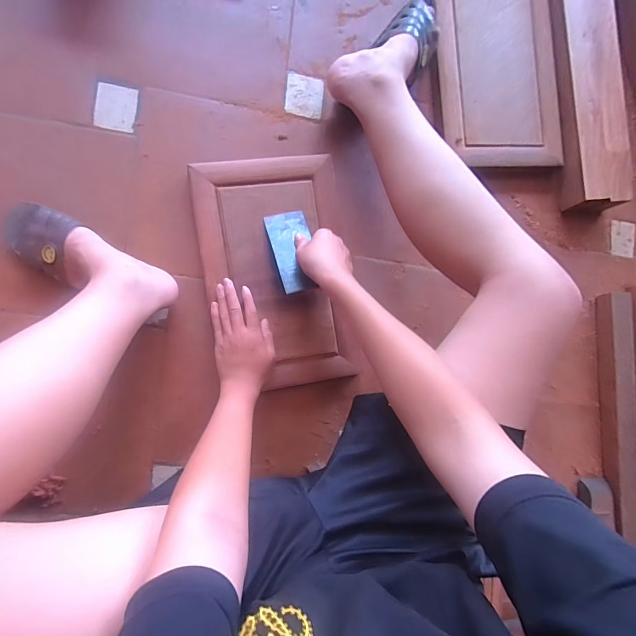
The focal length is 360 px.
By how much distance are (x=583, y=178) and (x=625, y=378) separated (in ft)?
1.241

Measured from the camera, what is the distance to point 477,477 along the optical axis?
305mm

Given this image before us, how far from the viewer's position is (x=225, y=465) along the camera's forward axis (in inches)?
13.29

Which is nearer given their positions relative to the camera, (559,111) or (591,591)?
(591,591)

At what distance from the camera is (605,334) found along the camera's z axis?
72.1cm

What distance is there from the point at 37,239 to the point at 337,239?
0.429 metres

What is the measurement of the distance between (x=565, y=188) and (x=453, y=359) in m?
0.490

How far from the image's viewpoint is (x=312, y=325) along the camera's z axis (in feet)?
1.919

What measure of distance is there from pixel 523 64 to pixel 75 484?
1051mm

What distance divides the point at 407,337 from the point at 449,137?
467 millimetres

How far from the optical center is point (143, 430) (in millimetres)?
536

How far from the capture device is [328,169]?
24.22 inches

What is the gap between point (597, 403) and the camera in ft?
2.323

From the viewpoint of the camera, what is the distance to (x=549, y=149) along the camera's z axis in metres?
0.716

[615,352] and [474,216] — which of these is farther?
[615,352]

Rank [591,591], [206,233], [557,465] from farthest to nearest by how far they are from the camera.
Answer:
[557,465] → [206,233] → [591,591]

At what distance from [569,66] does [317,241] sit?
24.44 inches

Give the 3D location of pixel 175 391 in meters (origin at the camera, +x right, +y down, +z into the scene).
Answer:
(-0.231, 0.118, 0.550)

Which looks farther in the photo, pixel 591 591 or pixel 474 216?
pixel 474 216

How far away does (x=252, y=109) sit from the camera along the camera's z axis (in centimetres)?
63.0

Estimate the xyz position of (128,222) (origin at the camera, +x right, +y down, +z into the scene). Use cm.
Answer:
(-30.3, -14.9, 55.7)

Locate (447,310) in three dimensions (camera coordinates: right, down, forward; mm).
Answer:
(226, -10, 658)

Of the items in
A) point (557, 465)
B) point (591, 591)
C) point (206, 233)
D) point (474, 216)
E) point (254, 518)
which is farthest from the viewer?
point (557, 465)
